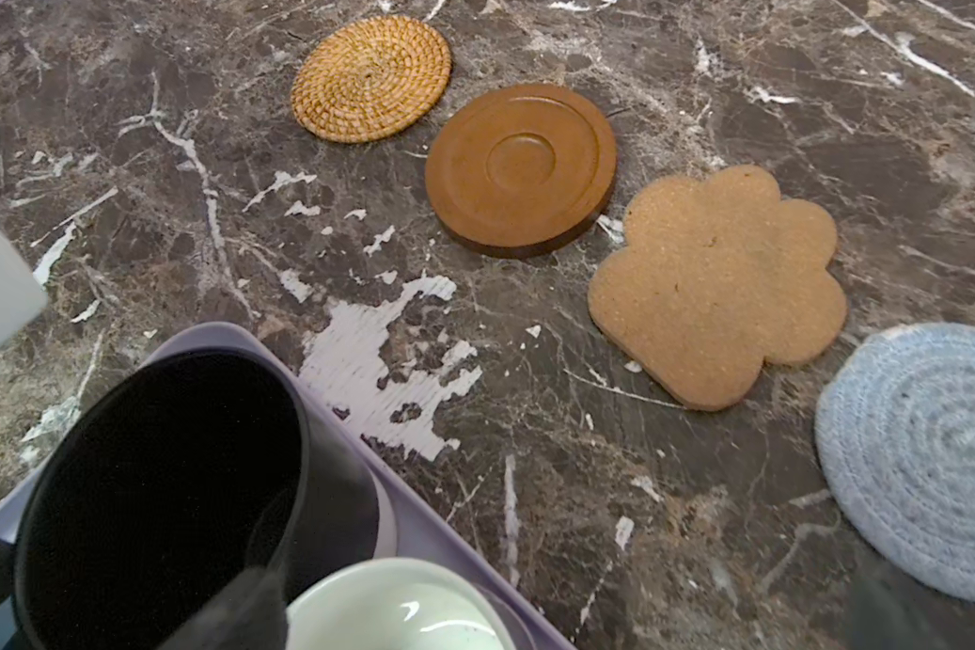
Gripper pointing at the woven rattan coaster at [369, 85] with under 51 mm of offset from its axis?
No
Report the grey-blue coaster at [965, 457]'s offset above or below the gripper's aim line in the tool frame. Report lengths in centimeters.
Move the gripper 10.2 cm down.
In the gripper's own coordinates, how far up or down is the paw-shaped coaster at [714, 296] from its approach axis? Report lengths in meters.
It's 0.073 m down.
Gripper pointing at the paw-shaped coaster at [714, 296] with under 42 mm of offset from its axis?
No
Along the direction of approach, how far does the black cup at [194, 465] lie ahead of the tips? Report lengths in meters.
Approximately 0.115 m.
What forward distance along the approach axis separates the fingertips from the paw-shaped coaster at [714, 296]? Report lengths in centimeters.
19.8 cm ahead.
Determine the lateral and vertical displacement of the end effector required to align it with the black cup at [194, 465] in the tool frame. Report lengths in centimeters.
Shift 13.4 cm left and 8.8 cm down.
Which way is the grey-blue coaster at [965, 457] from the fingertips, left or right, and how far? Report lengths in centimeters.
Roughly 16.6 cm right.
